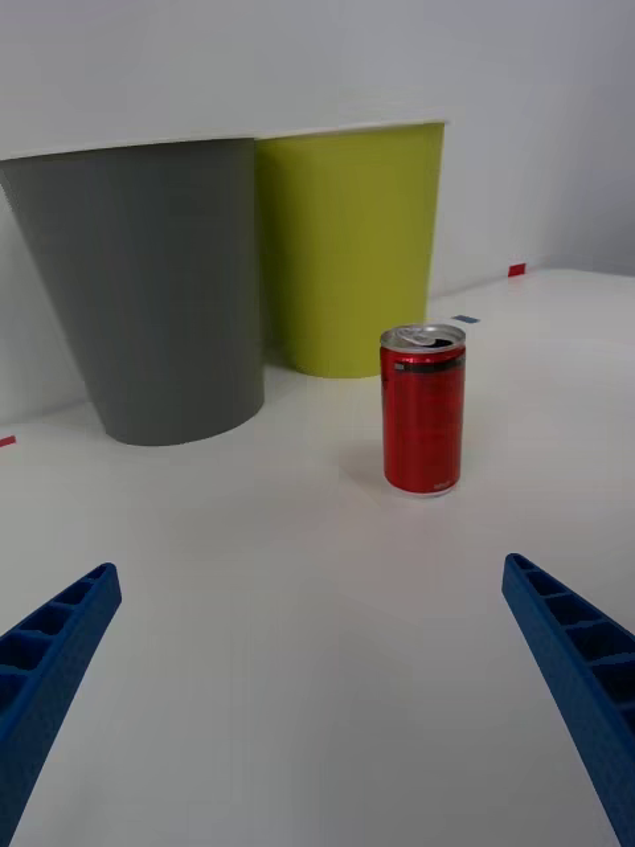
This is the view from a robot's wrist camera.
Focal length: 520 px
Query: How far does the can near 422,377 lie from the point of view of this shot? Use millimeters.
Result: about 305 mm
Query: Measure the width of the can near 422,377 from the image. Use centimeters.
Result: about 5 cm
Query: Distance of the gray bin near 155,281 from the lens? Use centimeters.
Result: about 38 cm
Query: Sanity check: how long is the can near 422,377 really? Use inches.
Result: about 4 in
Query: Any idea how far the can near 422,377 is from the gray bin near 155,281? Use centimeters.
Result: about 21 cm
